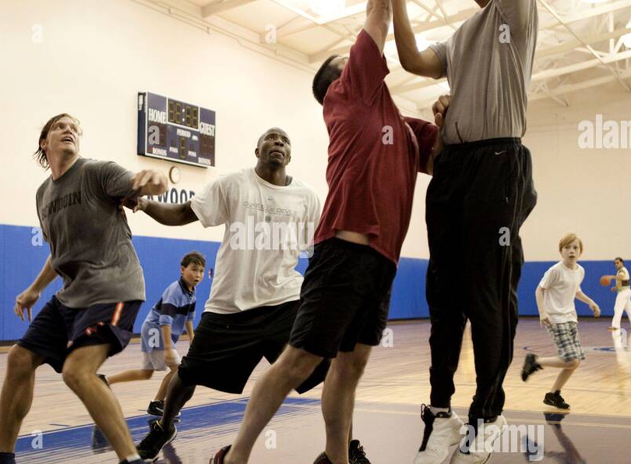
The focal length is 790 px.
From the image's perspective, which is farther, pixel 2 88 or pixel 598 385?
pixel 2 88

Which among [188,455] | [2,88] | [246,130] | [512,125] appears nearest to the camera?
[512,125]

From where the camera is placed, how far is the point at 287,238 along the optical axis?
4389mm

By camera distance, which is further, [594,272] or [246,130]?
[594,272]

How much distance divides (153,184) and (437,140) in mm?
1201

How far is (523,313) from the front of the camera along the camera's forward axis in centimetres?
2508

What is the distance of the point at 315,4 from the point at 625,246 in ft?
41.3

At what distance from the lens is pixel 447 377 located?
9.96ft

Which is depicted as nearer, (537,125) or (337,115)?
(337,115)

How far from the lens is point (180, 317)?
6.28 metres

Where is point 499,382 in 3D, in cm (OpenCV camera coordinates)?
(67, 55, 292)

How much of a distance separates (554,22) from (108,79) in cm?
1045

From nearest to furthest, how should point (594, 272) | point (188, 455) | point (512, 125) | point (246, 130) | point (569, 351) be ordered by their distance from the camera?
point (512, 125) → point (188, 455) → point (569, 351) → point (246, 130) → point (594, 272)

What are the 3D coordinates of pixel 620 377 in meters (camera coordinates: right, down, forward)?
(3.34, 1.59, 8.79)

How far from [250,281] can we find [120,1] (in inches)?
437

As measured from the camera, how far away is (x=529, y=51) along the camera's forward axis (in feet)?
9.77

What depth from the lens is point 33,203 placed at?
40.5ft

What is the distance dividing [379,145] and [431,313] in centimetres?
68

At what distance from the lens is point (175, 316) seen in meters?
6.22

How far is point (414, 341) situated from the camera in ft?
49.4

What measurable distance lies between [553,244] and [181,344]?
1552cm

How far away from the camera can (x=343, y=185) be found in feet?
10.0

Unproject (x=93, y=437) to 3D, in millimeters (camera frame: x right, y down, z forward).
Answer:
(-1440, 1331, 4989)
